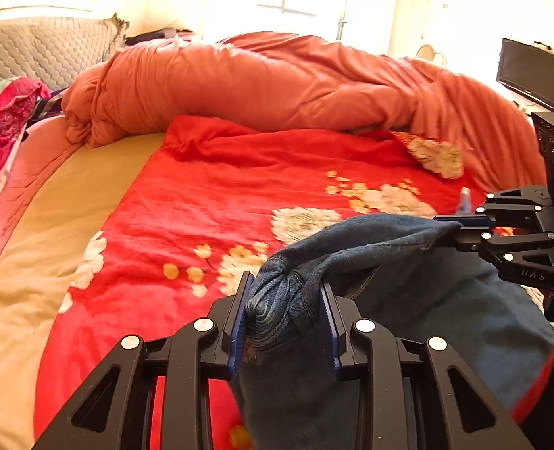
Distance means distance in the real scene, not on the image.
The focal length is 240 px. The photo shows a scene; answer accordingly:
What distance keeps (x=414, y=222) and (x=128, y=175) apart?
482mm

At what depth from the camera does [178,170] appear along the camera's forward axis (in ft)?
1.318

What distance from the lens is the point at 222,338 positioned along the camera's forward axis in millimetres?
74

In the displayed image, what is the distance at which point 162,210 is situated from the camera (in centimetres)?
30.5

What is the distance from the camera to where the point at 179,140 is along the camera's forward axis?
459 mm

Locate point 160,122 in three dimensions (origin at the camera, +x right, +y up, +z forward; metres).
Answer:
(-0.292, 0.255, 0.526)

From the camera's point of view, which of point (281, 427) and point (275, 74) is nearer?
point (281, 427)

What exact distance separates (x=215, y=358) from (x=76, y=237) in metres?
0.344

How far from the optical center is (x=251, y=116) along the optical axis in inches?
20.00

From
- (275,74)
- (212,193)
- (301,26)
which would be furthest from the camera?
(301,26)

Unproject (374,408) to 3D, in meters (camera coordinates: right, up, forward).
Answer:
(0.023, -0.044, 0.043)

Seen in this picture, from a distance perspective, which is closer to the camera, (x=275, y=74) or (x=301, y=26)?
(x=275, y=74)

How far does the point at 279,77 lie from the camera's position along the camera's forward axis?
488 millimetres

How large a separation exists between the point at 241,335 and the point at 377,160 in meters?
0.544

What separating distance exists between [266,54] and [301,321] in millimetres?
662

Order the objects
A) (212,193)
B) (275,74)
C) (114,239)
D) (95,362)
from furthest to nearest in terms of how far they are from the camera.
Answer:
(275,74), (212,193), (114,239), (95,362)

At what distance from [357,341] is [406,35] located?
3.584 meters

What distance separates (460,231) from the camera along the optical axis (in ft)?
0.494

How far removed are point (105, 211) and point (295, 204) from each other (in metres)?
0.315

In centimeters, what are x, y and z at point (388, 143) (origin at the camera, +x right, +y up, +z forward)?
(27.1, 19.9, 53.1)

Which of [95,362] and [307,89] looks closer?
[95,362]

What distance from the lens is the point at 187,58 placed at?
446mm

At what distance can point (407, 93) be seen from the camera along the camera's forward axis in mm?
499
